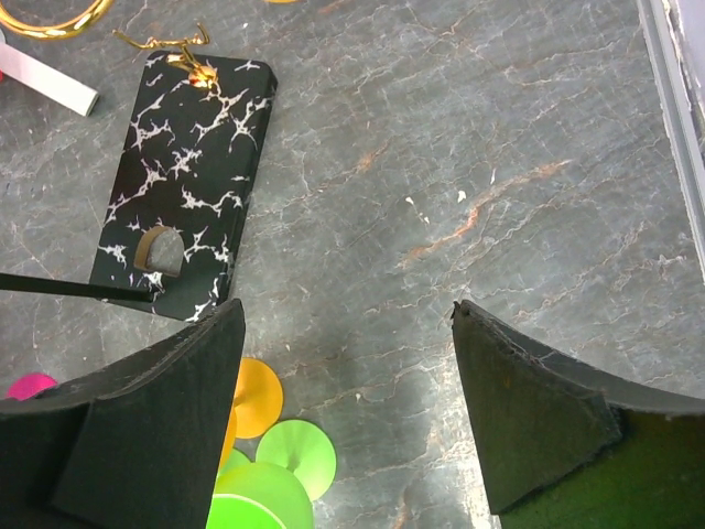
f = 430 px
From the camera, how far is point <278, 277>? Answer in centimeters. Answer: About 41.3 centimetres
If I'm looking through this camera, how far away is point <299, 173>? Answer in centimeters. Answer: About 42.1 centimetres
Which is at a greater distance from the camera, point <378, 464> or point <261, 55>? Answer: Point <261, 55>
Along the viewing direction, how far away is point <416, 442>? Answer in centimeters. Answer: About 37.8 centimetres
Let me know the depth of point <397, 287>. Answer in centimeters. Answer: About 39.5 centimetres
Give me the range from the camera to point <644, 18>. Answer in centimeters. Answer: About 38.7 centimetres
